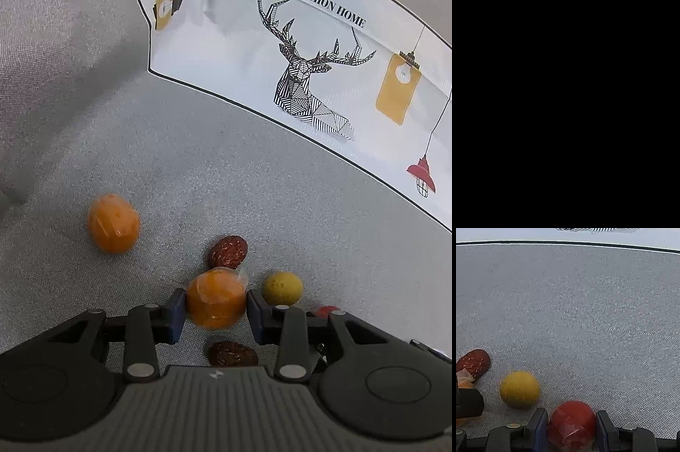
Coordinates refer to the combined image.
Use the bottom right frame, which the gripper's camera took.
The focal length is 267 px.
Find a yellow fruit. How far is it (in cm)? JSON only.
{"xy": [519, 389], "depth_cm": 17.4}
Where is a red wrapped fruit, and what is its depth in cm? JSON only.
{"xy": [572, 428], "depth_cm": 13.0}
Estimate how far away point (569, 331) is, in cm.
22.0
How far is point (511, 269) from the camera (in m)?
0.274
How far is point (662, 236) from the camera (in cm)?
27.5
